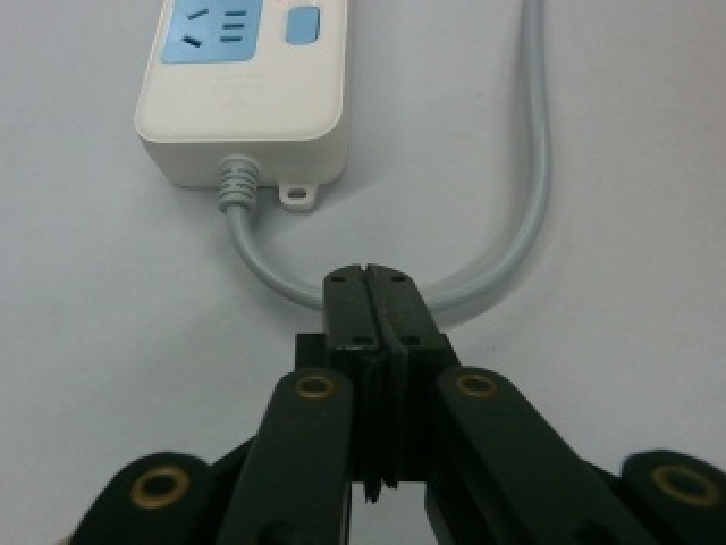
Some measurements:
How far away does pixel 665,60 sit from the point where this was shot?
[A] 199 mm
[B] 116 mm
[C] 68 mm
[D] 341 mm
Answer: A
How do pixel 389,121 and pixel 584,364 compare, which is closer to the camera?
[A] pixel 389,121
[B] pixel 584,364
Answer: B
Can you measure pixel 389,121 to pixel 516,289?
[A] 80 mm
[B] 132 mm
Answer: A
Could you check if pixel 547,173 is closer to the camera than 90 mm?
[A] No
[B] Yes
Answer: A
